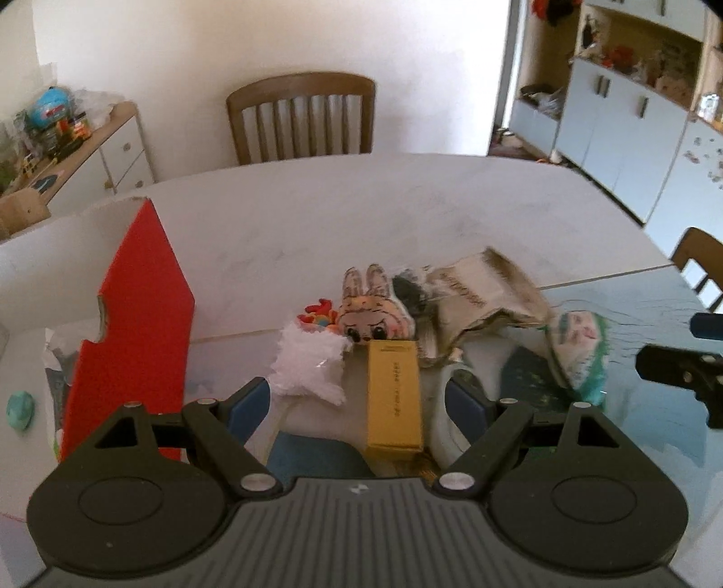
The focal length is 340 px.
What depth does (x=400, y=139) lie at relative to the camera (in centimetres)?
112.8

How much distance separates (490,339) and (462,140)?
1.178 m

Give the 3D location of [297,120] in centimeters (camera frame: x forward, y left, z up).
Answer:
(93.8, 19.0, 56.4)

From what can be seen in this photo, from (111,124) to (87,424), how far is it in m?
1.032

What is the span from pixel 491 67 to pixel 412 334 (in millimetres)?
1232

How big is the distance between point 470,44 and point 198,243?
114.2 centimetres

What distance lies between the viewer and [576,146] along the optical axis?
186.7cm

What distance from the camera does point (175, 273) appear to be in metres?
0.230

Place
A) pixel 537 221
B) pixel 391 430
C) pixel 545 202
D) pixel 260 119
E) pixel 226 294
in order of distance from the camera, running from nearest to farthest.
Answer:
pixel 391 430 < pixel 226 294 < pixel 537 221 < pixel 545 202 < pixel 260 119

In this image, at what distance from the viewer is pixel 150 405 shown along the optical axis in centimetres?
16.2

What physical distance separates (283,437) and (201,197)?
33.2 cm

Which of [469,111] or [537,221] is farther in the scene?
[469,111]

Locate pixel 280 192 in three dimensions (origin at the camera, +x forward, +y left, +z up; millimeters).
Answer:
(394, 95, 134)

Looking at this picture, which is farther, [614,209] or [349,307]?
[614,209]

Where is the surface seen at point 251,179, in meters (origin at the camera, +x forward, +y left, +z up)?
(0.417, 0.142, 0.163)

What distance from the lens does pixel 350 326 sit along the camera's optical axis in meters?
0.220

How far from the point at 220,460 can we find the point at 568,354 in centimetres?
22.4

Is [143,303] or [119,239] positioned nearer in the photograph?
[143,303]

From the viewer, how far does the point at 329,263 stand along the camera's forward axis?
30.7 cm

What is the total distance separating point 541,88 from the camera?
2178 millimetres

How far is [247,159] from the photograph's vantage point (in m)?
0.948

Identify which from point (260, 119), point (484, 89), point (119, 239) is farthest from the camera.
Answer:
point (484, 89)

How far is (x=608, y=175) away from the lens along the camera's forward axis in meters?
1.664
